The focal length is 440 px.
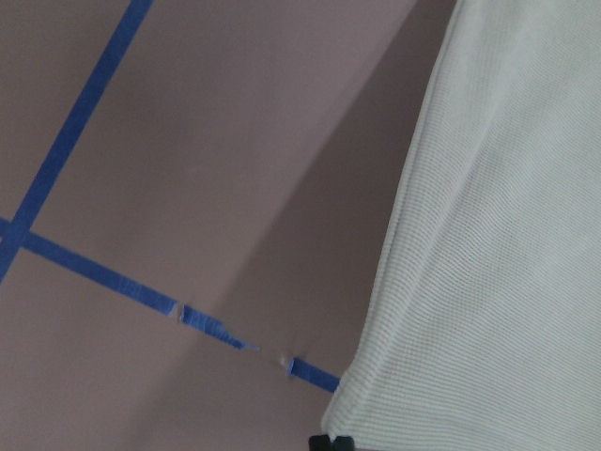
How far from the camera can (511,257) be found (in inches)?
9.69

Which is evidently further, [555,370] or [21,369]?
[555,370]

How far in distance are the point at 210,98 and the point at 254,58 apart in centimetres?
3.3

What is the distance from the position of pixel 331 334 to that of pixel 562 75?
8.26 inches

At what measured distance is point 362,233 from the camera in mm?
259

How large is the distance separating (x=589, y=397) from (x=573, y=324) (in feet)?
0.153

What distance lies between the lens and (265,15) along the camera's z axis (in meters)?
0.243

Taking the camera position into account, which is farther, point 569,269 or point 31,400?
point 569,269

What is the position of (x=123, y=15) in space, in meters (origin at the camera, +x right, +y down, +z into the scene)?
(-0.096, -0.115, 0.235)

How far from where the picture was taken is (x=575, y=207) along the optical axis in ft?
0.876

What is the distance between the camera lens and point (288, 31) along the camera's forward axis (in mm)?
246

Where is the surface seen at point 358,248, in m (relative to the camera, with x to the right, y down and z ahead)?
(0.034, 0.012, 0.259)

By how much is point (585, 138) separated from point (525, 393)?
0.518 feet

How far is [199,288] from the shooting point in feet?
0.811

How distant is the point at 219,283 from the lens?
9.79 inches

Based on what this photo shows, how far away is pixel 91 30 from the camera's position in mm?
233

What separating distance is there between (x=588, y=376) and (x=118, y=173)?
0.991 ft

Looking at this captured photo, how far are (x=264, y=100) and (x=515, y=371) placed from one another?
0.208 metres

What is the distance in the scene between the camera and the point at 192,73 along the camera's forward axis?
241mm

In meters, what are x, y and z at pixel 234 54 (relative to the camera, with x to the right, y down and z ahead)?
(-0.037, -0.096, 0.243)
